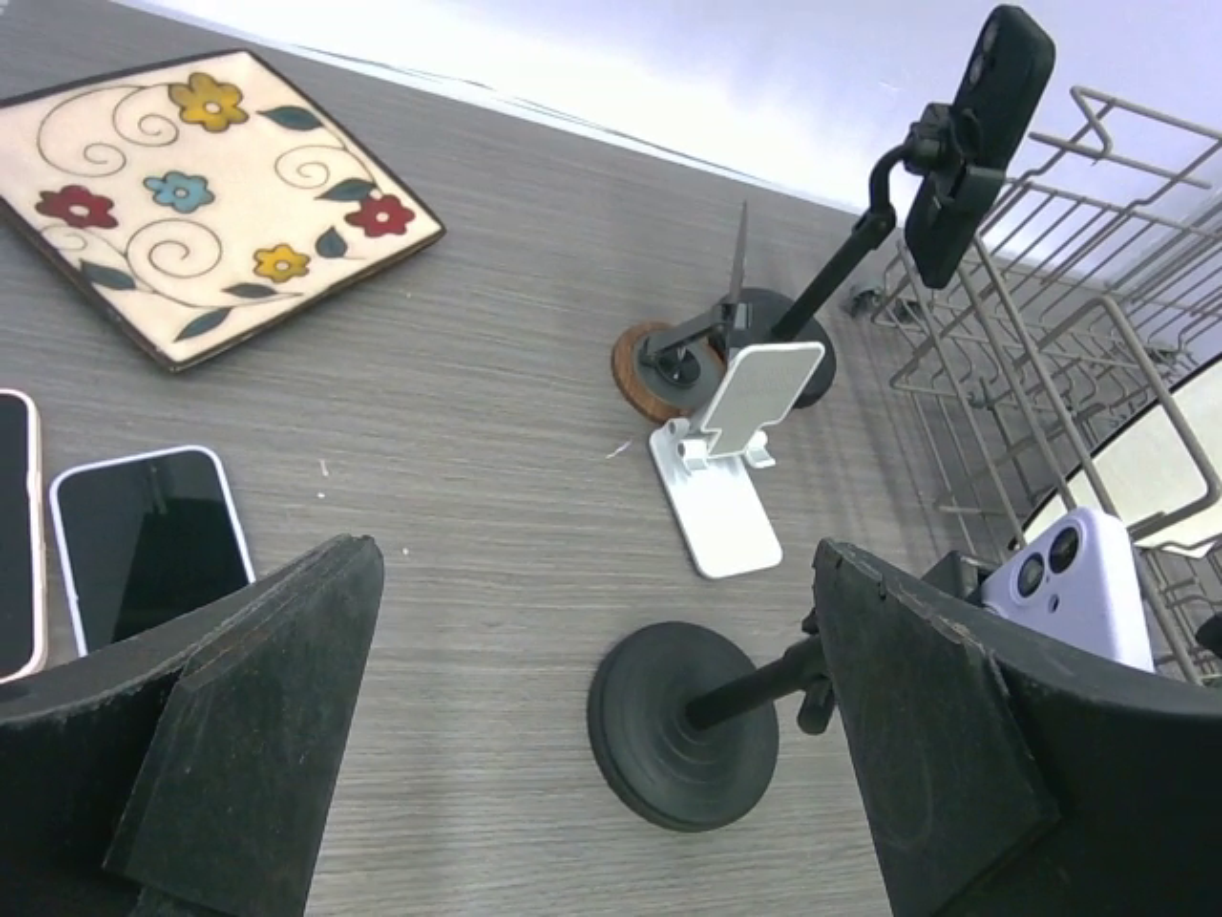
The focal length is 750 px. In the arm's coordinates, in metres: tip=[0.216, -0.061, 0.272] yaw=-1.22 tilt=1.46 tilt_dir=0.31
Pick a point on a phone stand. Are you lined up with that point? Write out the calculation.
Phone stand: at (701, 453)
Spot straight below the gripper: (410, 784)
Gap right in the picture: about 0.149 m
Gap up in the picture: about 0.197 m
Picture right, in the arm's axes = (cos(yaw), sin(yaw)) = (cos(-1.22), sin(-1.22)) = (0.344, -0.939)
Picture up, in the arm's axes = (-sin(yaw), cos(yaw)) = (0.939, 0.344)
Move = gap right * picture right + gap up * picture up = 0.149 * (0.344, -0.939) + 0.197 * (0.939, 0.344) = (0.236, -0.072) m
New position = tip + move = (0.216, -0.061) + (0.236, -0.072) = (0.452, -0.133) m
Length of the move = sqrt(0.236^2 + (-0.072)^2) = 0.247 m
Lined up (within 0.02 m)? 0.247 >= 0.02, so no
